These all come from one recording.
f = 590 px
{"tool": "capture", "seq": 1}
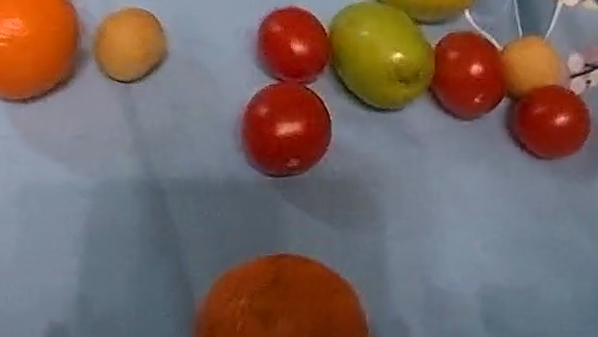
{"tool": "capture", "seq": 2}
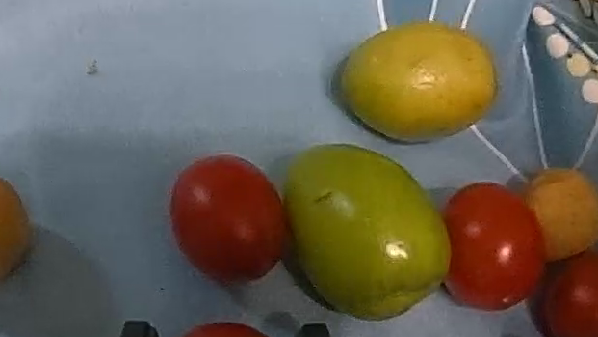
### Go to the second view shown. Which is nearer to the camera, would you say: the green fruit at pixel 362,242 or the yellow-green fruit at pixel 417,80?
Going with the green fruit.

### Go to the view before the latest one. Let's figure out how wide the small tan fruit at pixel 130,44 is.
My estimate is 2.7 cm.

